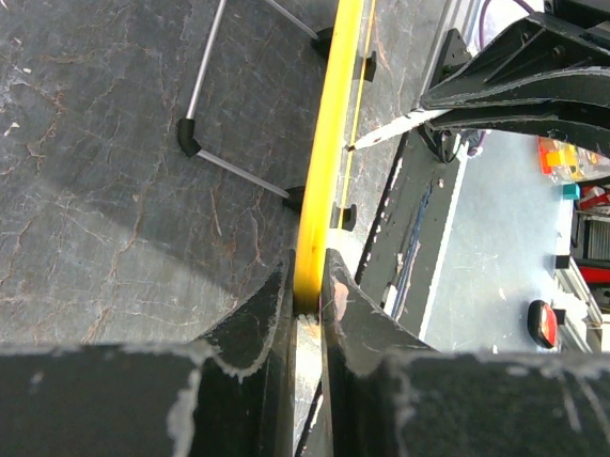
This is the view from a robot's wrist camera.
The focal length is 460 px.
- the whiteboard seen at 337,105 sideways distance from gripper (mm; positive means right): 8
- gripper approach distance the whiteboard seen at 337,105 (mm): 8
